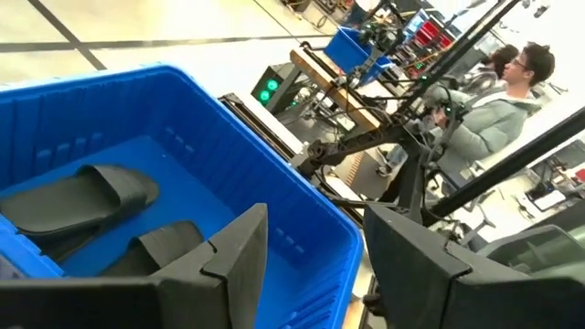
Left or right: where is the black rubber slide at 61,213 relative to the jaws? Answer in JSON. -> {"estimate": "left"}
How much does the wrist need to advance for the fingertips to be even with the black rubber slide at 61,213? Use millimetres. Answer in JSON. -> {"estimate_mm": 247}
